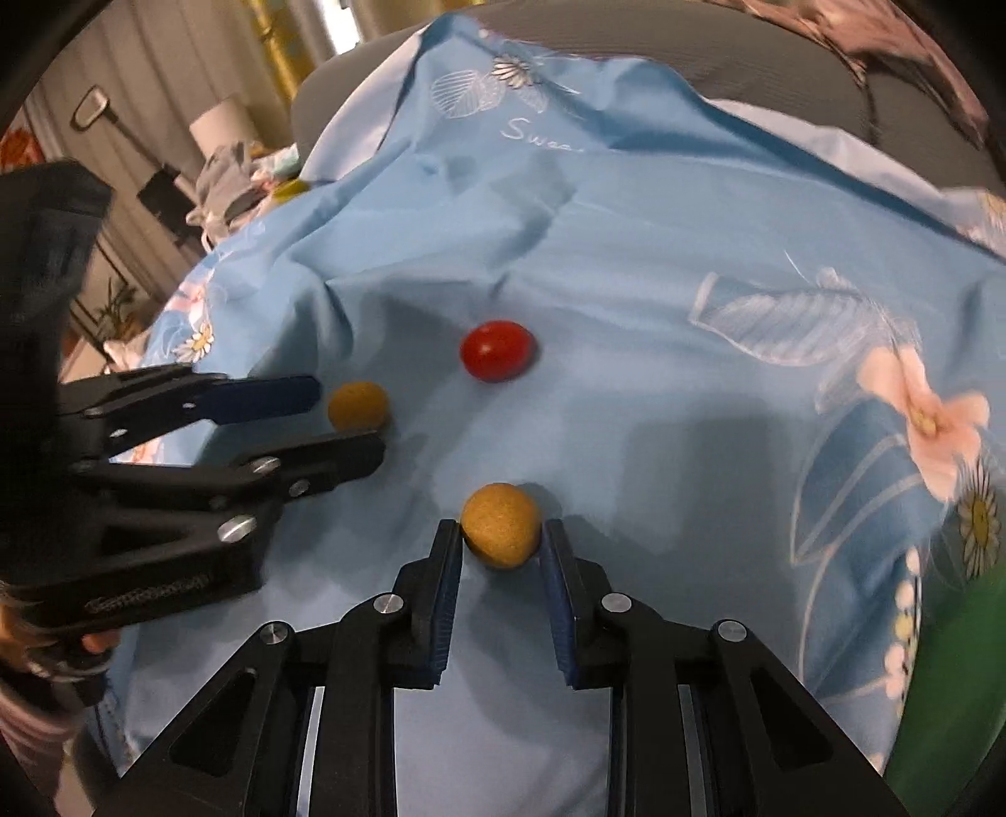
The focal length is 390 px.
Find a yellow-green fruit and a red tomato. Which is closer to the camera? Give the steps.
Yellow-green fruit: at (501, 520), depth ≈ 11.2 cm
Red tomato: at (497, 350), depth ≈ 15.5 cm
Compare the depths: 11.2 < 15.5
Closer to the camera: yellow-green fruit
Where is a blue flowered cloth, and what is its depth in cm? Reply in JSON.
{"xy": [759, 401], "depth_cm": 12.8}
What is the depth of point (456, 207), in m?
0.207
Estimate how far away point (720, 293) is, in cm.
13.0
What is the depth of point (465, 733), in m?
0.097
